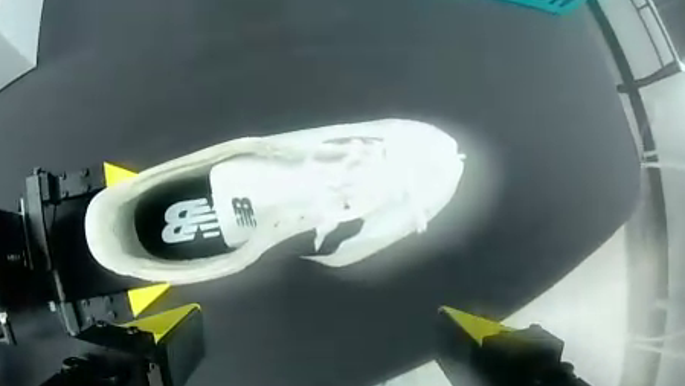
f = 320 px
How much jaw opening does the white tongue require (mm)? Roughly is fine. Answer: approx. 57 millimeters
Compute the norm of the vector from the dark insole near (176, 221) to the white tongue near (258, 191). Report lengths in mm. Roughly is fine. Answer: approx. 79 millimeters
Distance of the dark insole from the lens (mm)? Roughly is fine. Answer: approx. 220 millimeters
